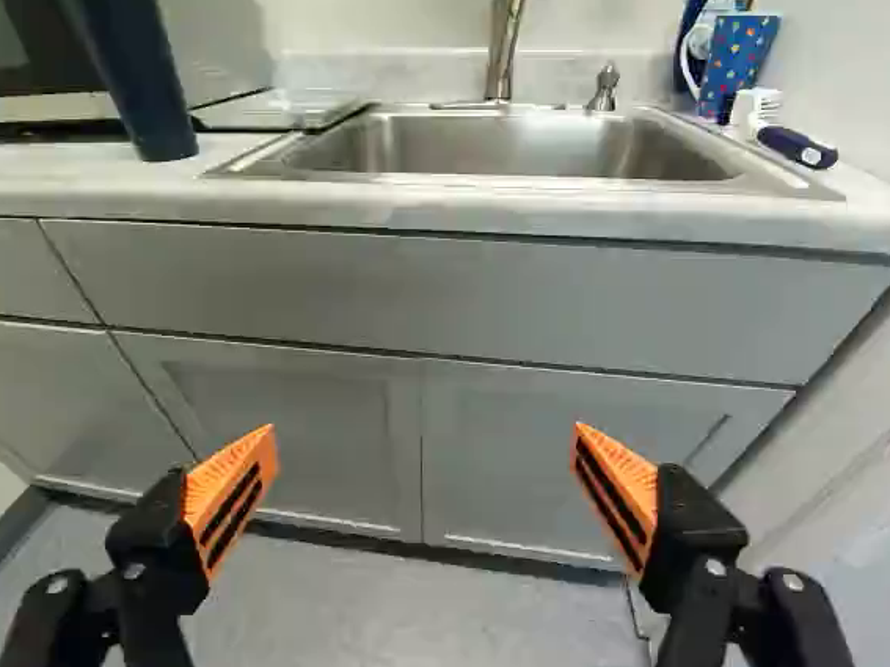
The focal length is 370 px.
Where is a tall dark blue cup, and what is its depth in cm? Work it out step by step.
Location: (137, 71)
Endpoints: (103, 81), (171, 61)
Span in the image = sqrt((171 - 103)^2 + (81 - 61)^2) = 71 px
Actual span: about 7.2 cm
Depth = focal length * actual span / span in the image = 370 * 7.2 / 71 = 37.5 cm
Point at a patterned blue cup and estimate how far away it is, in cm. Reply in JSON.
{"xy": [735, 61], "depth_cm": 53.9}
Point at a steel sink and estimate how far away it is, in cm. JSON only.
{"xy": [532, 148], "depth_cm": 67.8}
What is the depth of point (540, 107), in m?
0.669
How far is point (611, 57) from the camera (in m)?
0.685
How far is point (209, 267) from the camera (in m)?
0.434
